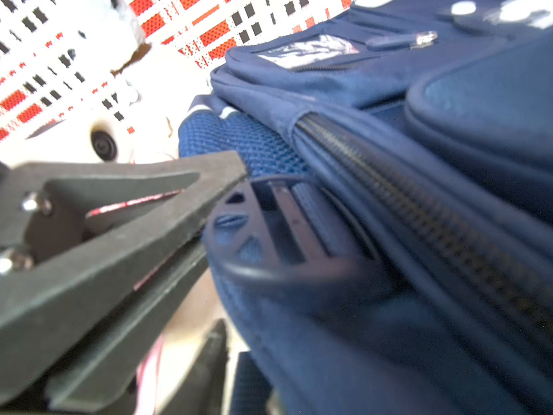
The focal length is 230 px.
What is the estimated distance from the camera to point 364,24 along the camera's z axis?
25.7 cm

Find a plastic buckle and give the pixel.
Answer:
[281, 230]

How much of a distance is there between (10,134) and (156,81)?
1.512 feet

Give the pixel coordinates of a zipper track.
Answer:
(433, 222)

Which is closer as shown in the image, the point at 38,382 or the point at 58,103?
the point at 38,382

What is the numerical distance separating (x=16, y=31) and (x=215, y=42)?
0.375m

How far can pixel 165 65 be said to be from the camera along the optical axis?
1.189 ft

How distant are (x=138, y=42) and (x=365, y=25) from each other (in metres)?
0.322

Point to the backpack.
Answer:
[397, 341]

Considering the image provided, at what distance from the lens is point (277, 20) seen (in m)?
0.502

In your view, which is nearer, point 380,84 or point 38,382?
point 38,382

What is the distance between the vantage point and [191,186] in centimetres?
7.8

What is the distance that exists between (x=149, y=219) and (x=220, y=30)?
22.43 inches

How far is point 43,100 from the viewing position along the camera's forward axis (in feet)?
1.591

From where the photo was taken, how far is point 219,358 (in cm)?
7.9

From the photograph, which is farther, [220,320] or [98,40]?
[98,40]

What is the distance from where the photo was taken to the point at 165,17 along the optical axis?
1.508 ft

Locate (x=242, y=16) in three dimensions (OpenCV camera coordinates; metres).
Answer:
(-0.073, -0.381, 0.489)

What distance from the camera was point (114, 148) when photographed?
14.8cm

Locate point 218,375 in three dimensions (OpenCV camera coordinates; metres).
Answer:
(-0.020, 0.054, 0.080)
